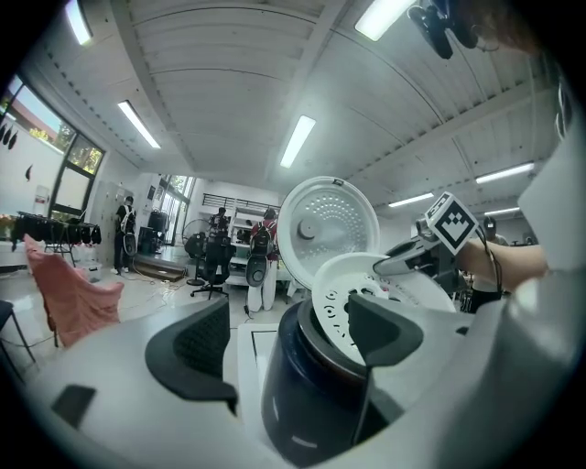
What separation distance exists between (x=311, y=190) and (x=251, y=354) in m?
0.46

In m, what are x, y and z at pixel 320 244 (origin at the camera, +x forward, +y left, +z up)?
(0.292, -0.059, -0.027)

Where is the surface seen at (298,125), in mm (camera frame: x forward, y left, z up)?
(1405, -78, 1264)

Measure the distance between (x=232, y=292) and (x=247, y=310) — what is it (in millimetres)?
830

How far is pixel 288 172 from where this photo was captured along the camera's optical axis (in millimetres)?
3215

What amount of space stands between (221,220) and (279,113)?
3.01m

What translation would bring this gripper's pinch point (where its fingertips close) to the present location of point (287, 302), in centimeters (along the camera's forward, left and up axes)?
(240.1, 11.1, -133.2)

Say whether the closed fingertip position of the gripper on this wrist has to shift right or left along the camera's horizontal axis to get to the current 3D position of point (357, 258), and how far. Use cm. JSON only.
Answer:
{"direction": "right", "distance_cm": 11.7}

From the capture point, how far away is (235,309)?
6.411 ft

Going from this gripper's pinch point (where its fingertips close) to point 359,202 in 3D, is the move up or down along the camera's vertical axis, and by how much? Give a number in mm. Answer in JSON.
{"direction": "up", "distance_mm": 126}

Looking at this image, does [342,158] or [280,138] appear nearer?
[280,138]

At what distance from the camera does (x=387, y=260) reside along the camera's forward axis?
221 millimetres

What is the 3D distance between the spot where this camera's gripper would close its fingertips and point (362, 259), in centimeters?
19.0

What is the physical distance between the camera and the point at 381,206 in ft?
14.49

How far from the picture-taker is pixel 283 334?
13.7 centimetres

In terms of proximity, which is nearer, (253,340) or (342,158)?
(253,340)

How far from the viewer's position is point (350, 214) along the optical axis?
32.4 cm

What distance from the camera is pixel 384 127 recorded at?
1.49 meters

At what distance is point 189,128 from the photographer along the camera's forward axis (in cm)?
174.4

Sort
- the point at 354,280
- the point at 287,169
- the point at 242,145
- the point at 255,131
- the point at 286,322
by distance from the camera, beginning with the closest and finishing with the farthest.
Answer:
the point at 286,322, the point at 354,280, the point at 255,131, the point at 242,145, the point at 287,169

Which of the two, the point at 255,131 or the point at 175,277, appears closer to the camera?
the point at 255,131

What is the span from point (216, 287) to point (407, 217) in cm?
651.1

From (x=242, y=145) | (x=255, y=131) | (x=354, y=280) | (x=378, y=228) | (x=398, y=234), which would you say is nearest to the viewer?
(x=354, y=280)

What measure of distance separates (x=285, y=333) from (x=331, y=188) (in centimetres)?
30.1

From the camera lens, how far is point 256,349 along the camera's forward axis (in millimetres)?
330

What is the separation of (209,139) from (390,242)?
646.7 cm

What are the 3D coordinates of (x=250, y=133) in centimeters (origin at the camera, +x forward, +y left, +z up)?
(195.8, 69.2, 162.6)
